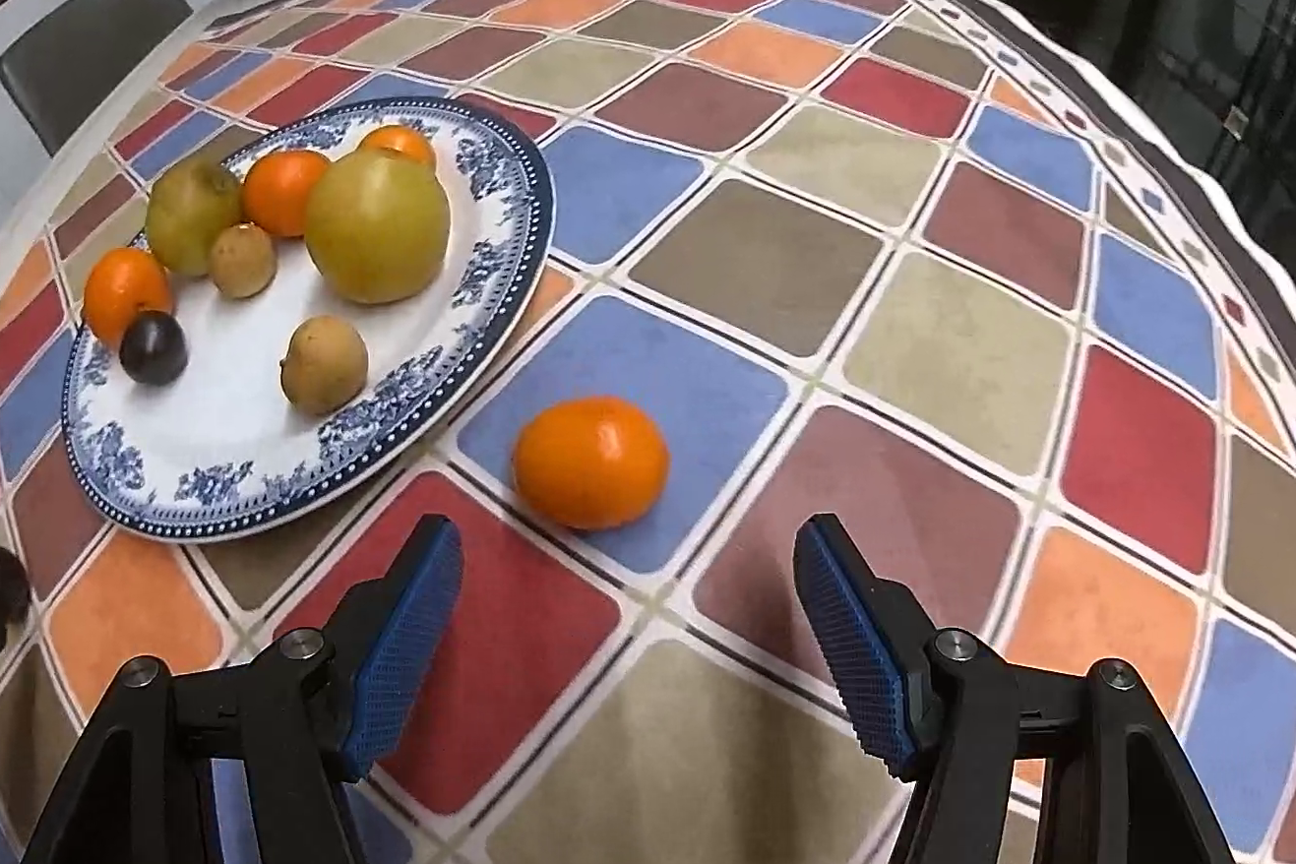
Is the 0.02 meters opening of the gripper wide enough for the orange at (588,464)?
A. Yes
B. No
Answer: B
Ignoring horizontal offset, is the blue-and-white plate at (206,456) down or up from the big yellow-green fruit at (375,233) in the frame?
A. up
B. down
Answer: B
Hey, how would you shift the orange at (588,464) so it ends up where the big yellow-green fruit at (375,233) is? Use the camera's left/right, up/down and forward/back.
A. 0.066 meters to the right, then 0.059 meters down, then 0.038 meters forward
B. 0.066 meters to the right, then 0.059 meters up, then 0.038 meters forward
C. 0.066 meters to the left, then 0.059 meters down, then 0.038 meters forward
D. 0.066 meters to the left, then 0.059 meters up, then 0.038 meters forward
Answer: D
Direction check: does moving the blue-and-white plate at (206,456) to the orange at (588,464) mean going left or right in the image?
A. left
B. right
Answer: B
